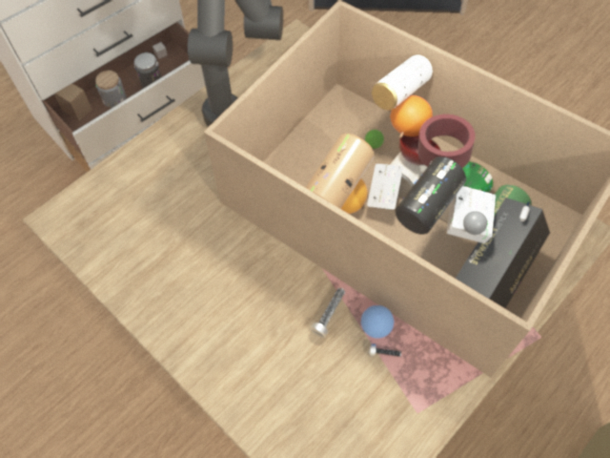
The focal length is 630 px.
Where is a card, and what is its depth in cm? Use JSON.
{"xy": [385, 186], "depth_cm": 118.8}
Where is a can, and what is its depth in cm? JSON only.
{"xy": [401, 82], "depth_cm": 110.1}
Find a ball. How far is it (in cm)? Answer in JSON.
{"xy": [375, 138], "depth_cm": 127.5}
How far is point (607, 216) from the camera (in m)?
2.123
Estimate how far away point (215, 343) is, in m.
1.099
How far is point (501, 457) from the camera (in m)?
1.736
